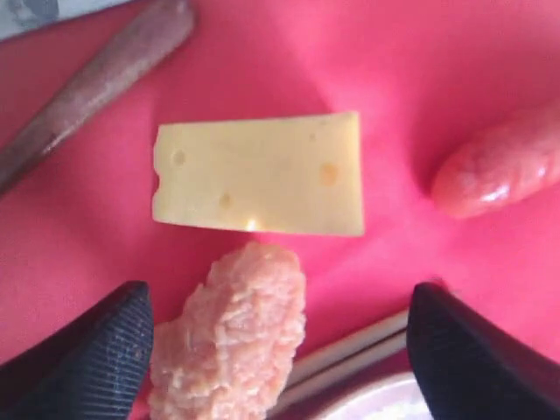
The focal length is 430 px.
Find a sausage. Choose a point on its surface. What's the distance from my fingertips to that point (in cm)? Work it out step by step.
Where the fingertips would meet: pixel (283, 314), depth ≈ 12.0 cm
Sausage: pixel (499, 171), depth ≈ 14.2 cm
Forward = object depth - fingertip depth = 14.2 - 12.0 = 2.2 cm
Right of the fingertips ≈ 7.0 cm
Down from the fingertips ≈ -4.1 cm
Total distance = sqrt(forward^2 + right^2 + down^2) = sqrt(2.2^2 + 7.0^2 + (-4.1)^2) = 8.4 cm
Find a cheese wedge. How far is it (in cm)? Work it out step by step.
Position in the image: (258, 175)
Edge pixels: (258, 120), (258, 231)
Size in the image = 231 - 120 = 111 px
True size ≈ 3.1 cm
Depth = focal length * true size / size in the image = 430 * 3.1 / 111 = 12.0 cm
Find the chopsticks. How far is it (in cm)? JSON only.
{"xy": [350, 354], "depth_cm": 14.9}
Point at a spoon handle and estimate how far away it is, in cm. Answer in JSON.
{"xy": [97, 79], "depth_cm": 13.2}
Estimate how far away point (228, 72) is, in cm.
14.9
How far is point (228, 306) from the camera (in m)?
0.123
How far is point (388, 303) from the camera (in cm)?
15.7
